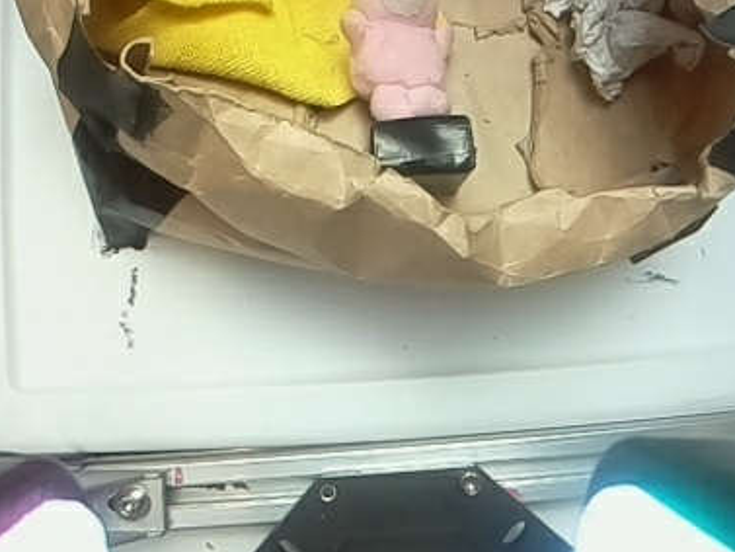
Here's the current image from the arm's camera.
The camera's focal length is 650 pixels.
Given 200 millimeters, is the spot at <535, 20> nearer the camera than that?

Nope.

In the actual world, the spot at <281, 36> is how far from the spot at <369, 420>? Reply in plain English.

173 millimeters or so.

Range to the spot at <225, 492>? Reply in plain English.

Around 279 millimeters.

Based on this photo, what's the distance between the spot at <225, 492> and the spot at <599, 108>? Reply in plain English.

Somewhere around 238 millimeters.

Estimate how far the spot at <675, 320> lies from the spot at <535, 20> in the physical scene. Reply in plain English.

Roughly 148 millimeters in a straight line.

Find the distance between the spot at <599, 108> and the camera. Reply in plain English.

Looks like 291 millimeters.

